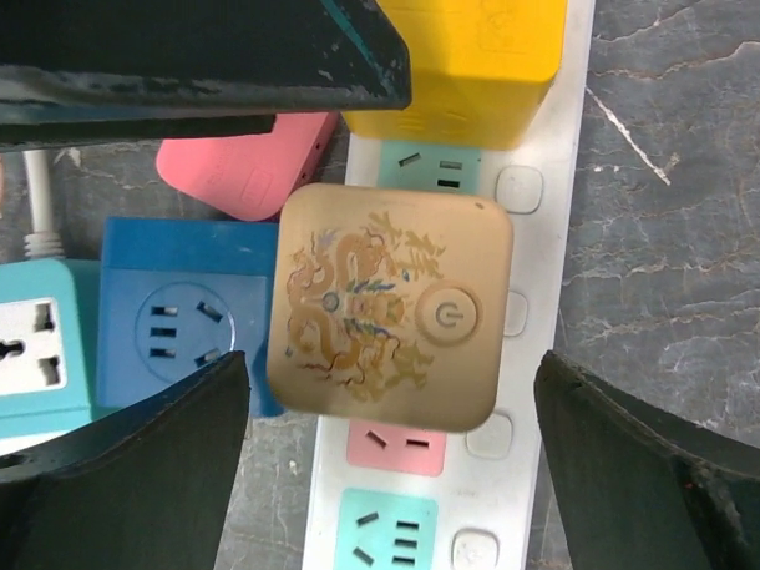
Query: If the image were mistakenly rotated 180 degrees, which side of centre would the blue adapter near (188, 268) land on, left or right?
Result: right
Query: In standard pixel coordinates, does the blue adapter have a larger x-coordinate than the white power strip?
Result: no
